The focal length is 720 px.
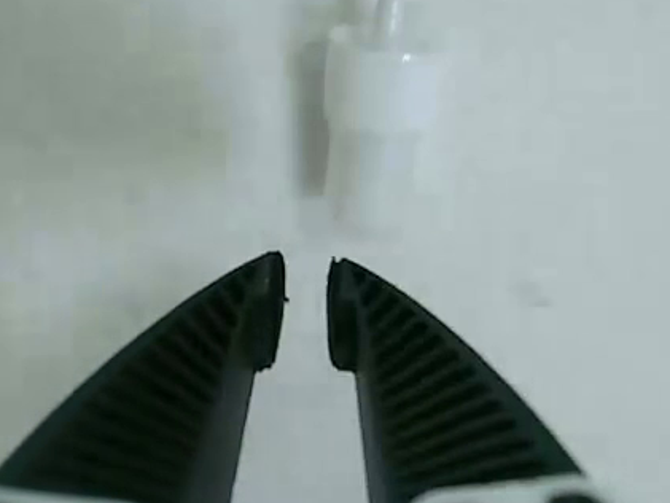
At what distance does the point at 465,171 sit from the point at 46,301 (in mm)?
111

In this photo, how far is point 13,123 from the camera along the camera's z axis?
16.5cm

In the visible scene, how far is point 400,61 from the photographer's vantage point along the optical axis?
0.162 meters

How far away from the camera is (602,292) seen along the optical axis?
203mm

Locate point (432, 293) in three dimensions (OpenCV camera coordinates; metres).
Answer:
(0.026, 0.011, 0.194)

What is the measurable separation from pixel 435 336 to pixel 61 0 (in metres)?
0.111

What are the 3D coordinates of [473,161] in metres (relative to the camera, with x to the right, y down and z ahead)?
(0.035, -0.023, 0.182)

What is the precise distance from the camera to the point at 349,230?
18.3 centimetres

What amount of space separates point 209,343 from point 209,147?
2.88 inches

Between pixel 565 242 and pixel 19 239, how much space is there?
14.1 cm

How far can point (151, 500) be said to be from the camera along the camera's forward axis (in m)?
0.084

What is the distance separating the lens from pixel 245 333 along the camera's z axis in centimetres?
12.1

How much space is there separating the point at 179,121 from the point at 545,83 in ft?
0.299

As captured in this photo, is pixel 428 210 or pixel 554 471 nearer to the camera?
pixel 554 471

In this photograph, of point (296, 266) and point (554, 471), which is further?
point (296, 266)

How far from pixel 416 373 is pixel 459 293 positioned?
0.093 m

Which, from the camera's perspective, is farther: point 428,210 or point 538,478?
point 428,210

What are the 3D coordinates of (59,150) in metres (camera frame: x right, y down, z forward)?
(-0.065, -0.024, 0.169)

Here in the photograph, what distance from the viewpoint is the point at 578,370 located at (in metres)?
0.211

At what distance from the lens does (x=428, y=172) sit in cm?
18.2

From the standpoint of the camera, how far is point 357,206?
178mm
